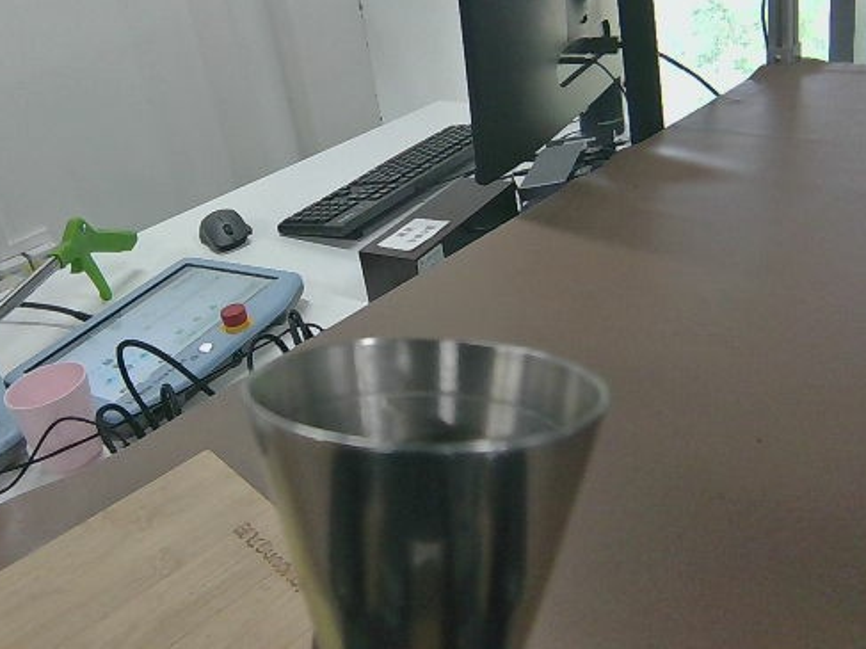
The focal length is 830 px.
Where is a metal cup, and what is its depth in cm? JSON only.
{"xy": [425, 461], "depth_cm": 9.4}
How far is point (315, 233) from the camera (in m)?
1.157
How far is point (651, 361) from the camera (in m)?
0.579
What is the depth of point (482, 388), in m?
0.133
